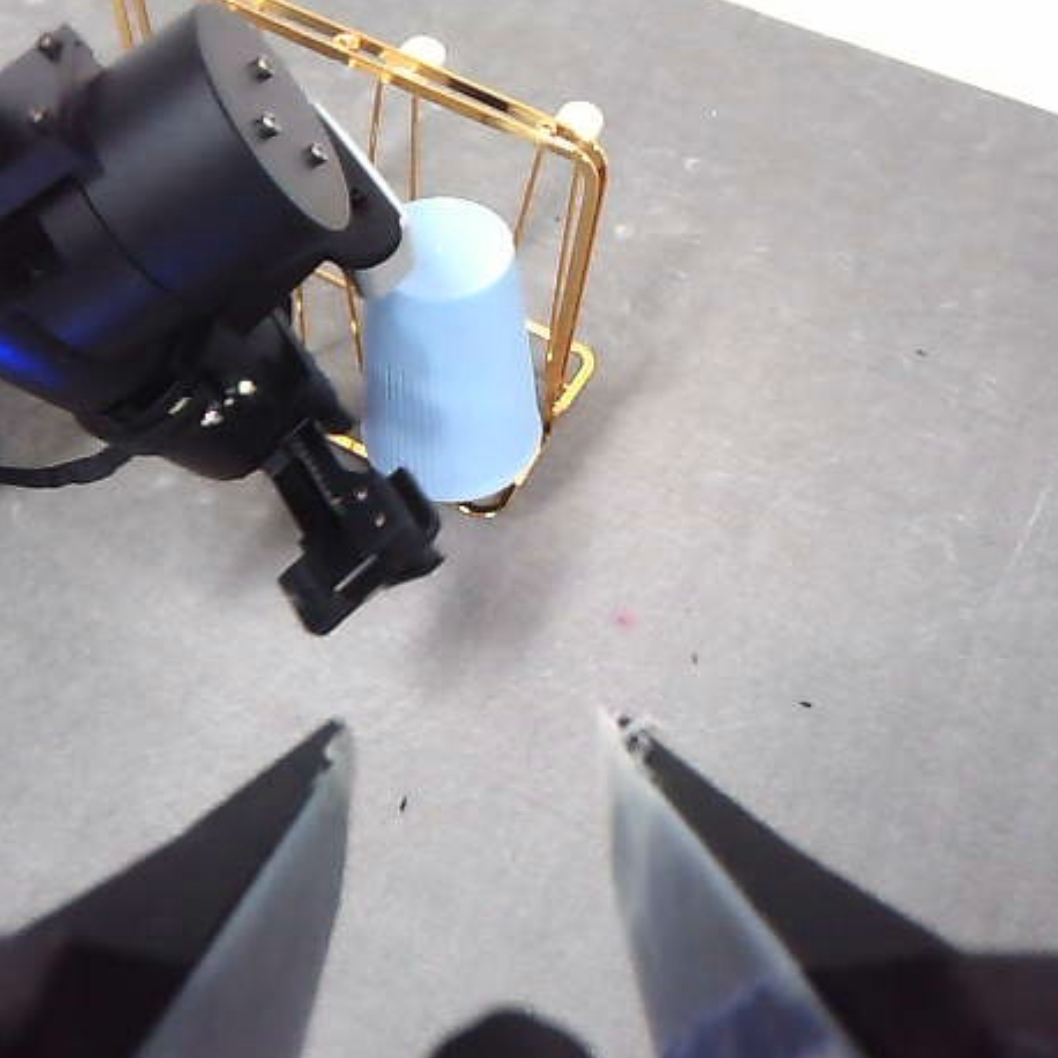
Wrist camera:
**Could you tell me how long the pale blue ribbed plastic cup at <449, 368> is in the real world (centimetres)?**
12.3 centimetres

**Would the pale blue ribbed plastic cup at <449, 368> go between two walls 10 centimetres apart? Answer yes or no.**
yes

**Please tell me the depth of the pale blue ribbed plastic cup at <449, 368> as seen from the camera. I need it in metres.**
0.393 metres

